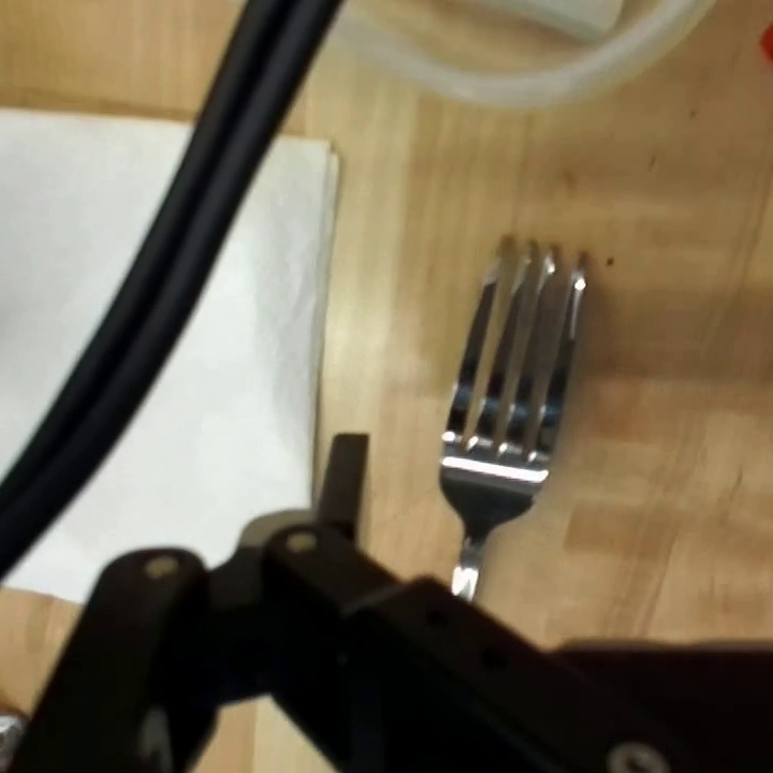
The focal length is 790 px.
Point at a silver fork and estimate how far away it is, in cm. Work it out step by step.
Pixel: (507, 420)
Opposite edges: (450, 410), (556, 434)
Size in the image = √((556 − 450)² + (434 − 410)²) = 109 px
Physical size ≈ 2.6 cm
Depth = focal length × physical size ÷ size in the image = 790 × 2.6 ÷ 109 = 18.8 cm
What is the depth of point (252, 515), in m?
0.22
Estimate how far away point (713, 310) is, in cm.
18.0
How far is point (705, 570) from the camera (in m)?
0.20
